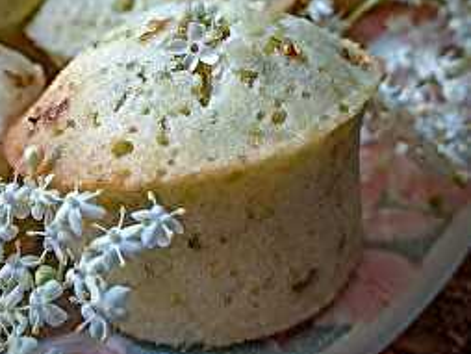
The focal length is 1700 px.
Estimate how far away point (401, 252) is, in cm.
35.8
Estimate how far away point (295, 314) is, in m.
0.338
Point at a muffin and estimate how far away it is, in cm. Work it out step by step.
Location: (217, 160)
Opposite edges: (132, 19), (310, 316)
Span in pixels = sqrt((310 - 132)^2 + (316 - 19)^2) = 346 px
Physical span: about 6.7 cm
Depth = focal length * physical span / span in pixels = 1700 * 6.7 / 346 = 32.9 cm
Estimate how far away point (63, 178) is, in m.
0.319
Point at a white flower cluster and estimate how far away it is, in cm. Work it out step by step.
Location: (199, 39)
Opposite edges: (191, 73), (206, 4)
Span in pixels = sqrt((206 - 191)^2 + (73 - 4)^2) = 71 px
Physical span: about 1.4 cm
Depth = focal length * physical span / span in pixels = 1700 * 1.4 / 71 = 33.5 cm
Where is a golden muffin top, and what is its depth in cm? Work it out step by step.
Location: (193, 95)
Opposite edges: (8, 139), (371, 62)
Span in pixels = sqrt((371 - 8)^2 + (139 - 62)^2) = 371 px
Physical span: about 7.1 cm
Depth = focal length * physical span / span in pixels = 1700 * 7.1 / 371 = 32.5 cm
